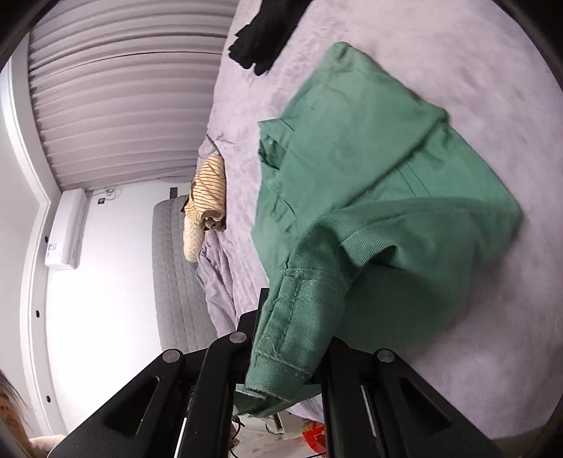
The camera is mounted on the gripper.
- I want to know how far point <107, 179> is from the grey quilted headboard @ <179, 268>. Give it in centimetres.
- 137.0cm
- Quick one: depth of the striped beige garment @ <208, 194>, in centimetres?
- 99.0cm
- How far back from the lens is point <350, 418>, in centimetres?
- 4.0cm
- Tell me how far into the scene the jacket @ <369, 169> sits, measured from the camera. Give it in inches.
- 8.9in
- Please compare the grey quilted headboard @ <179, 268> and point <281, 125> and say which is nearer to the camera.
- point <281, 125>
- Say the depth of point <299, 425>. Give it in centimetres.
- 101.6cm
